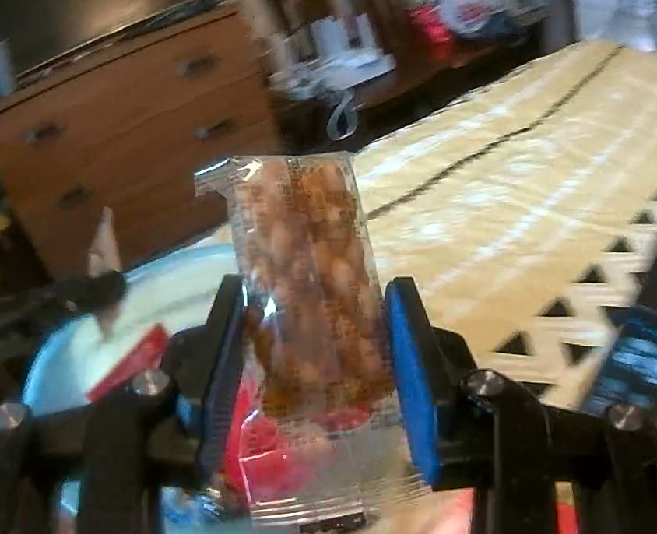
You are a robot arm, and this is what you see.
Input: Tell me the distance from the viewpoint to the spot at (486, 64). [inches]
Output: Roughly 65 in.
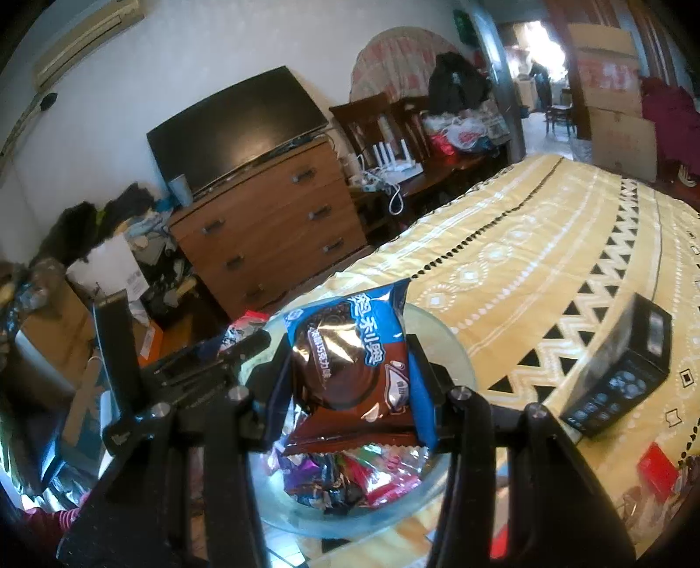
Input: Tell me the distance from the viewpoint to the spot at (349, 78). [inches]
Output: Roughly 53 in.
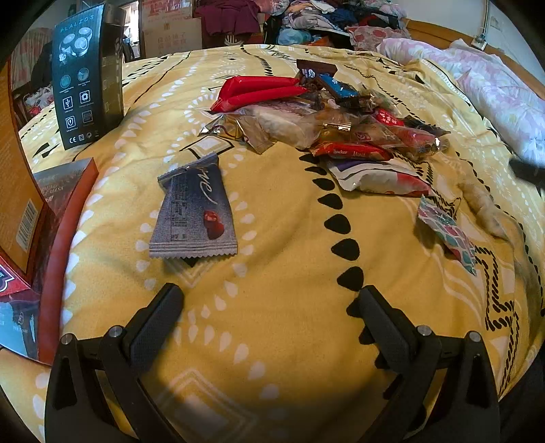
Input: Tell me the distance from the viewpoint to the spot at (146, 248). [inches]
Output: Roughly 4 in.
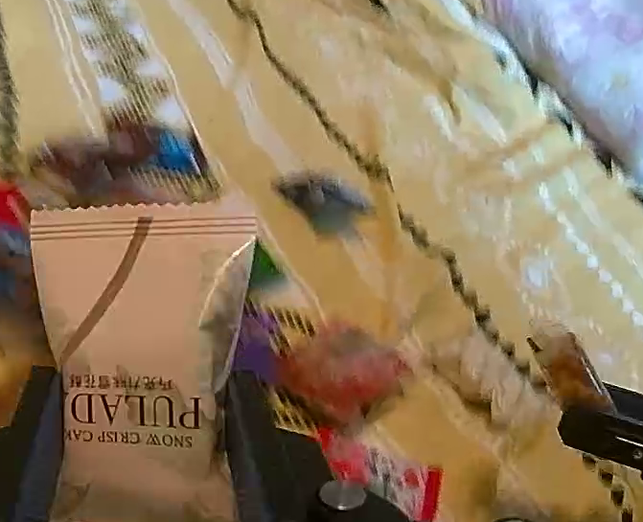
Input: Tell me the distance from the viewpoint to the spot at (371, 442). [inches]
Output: Roughly 13 in.
